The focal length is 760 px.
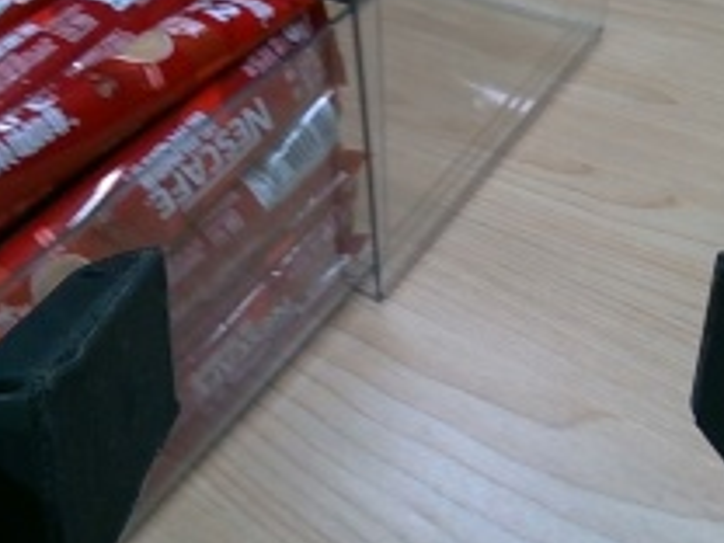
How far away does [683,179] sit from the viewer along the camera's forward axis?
28.1 cm

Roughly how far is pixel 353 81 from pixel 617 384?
11.8 cm

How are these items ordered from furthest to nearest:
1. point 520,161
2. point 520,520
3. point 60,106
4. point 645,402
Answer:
point 520,161
point 645,402
point 520,520
point 60,106

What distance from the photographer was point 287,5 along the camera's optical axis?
18.1 centimetres

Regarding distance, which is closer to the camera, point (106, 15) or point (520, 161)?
point (106, 15)

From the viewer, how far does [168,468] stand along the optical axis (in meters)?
0.203

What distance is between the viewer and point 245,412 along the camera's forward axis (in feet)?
0.743

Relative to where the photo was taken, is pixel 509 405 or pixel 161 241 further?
pixel 509 405

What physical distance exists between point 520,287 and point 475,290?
0.049ft

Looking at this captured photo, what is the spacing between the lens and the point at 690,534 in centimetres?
19.3

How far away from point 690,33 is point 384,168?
0.692 ft

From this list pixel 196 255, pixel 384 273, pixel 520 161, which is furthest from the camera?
pixel 520 161

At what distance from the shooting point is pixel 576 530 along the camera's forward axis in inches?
7.72

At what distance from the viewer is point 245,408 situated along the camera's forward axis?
0.745 feet

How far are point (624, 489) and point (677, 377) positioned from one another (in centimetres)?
4.2

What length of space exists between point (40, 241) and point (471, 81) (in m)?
0.148

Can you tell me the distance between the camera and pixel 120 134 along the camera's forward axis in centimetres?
15.5

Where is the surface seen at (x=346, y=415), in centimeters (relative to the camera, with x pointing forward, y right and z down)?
(22.4, -0.5, 4.3)

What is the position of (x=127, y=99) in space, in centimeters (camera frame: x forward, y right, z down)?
(15.3, -4.7, -3.5)

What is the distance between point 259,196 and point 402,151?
0.054m

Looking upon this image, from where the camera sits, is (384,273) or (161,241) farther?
(384,273)

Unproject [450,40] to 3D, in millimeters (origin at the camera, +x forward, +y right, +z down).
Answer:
(218, 26, -67)

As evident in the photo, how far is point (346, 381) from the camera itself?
0.232 m
